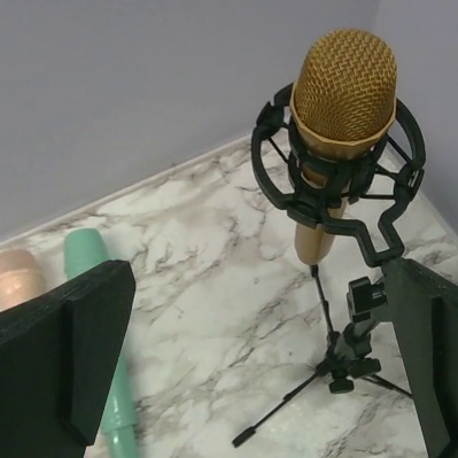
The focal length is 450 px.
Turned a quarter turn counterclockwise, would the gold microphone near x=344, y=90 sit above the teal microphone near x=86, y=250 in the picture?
Yes.
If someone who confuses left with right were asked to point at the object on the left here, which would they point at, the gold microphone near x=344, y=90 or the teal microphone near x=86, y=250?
The gold microphone.
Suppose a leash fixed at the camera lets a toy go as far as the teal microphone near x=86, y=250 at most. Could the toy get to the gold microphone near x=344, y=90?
Yes.
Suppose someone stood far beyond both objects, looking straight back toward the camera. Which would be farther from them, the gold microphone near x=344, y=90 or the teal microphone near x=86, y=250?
The gold microphone.
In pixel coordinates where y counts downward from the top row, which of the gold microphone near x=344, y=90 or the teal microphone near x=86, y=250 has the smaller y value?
The gold microphone.
